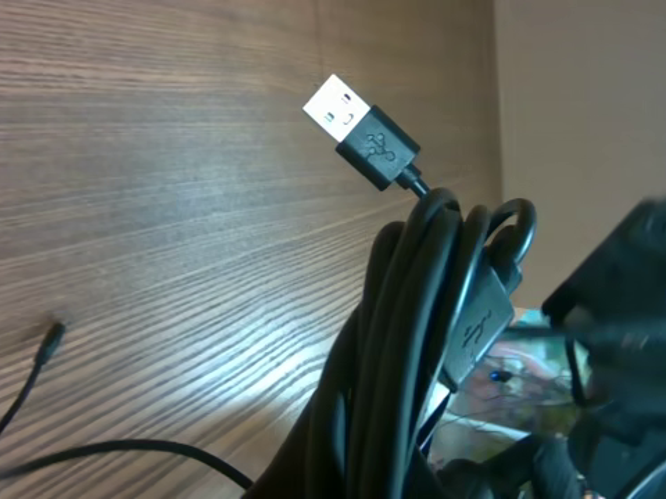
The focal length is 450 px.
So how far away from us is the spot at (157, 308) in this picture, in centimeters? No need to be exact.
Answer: 29 centimeters.
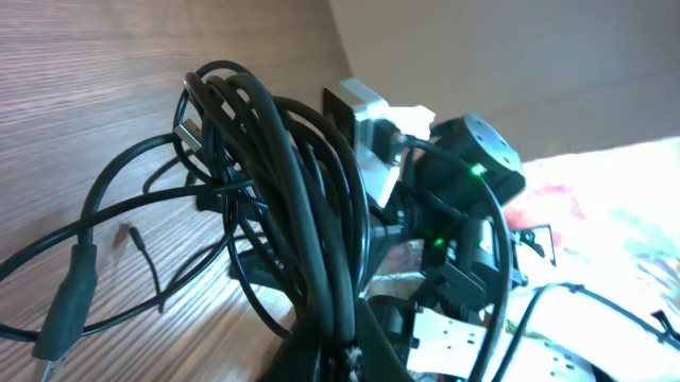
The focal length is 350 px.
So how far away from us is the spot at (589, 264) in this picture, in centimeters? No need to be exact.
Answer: 231 centimeters.
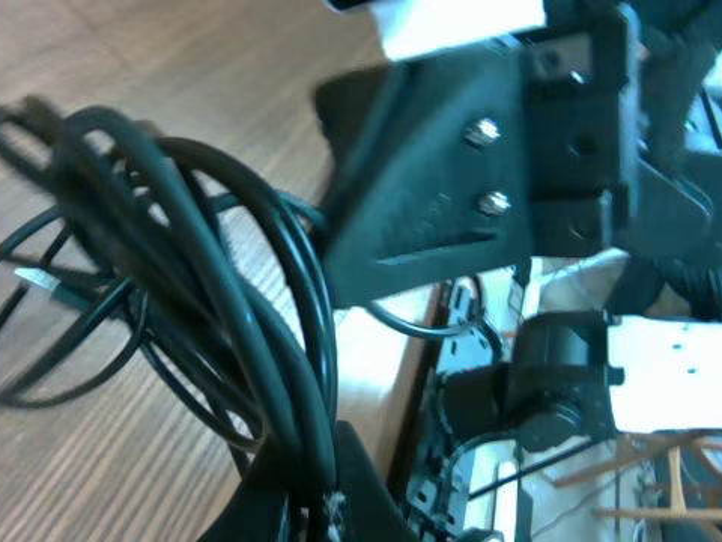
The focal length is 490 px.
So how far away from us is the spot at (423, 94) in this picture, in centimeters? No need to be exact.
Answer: 13 centimeters.
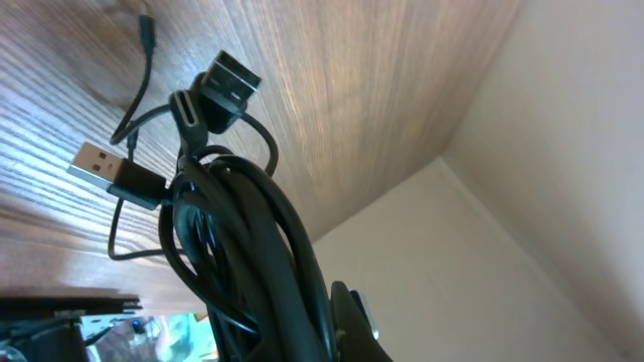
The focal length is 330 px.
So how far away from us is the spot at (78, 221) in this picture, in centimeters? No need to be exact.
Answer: 30 centimeters.
